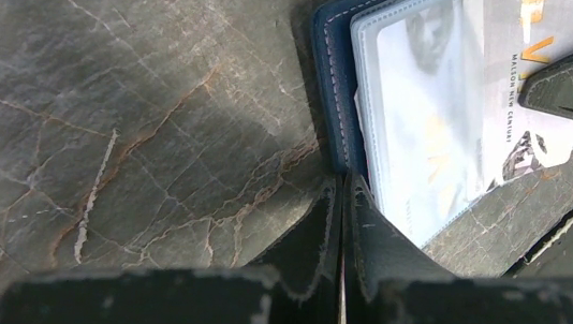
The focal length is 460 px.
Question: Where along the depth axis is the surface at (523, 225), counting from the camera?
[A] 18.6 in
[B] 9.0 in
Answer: B

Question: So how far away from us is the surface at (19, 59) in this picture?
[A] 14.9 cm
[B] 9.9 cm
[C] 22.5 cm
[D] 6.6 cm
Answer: B

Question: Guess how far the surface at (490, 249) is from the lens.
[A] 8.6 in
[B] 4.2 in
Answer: A

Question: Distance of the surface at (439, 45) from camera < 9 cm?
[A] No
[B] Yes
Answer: A

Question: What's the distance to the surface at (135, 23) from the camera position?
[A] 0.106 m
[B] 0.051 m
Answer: A

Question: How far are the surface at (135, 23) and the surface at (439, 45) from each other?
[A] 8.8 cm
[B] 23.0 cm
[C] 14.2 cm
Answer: A

